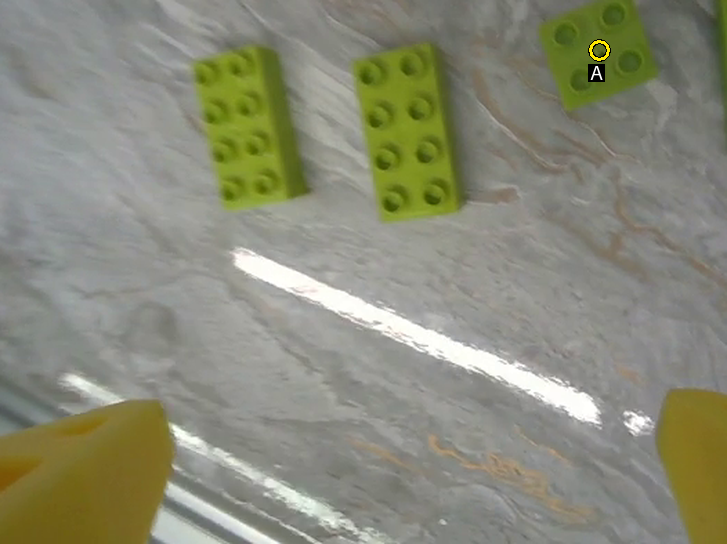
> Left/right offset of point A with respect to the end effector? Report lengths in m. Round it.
Right: 0.06 metres.
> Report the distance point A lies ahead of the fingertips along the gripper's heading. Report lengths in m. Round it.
0.12 metres.
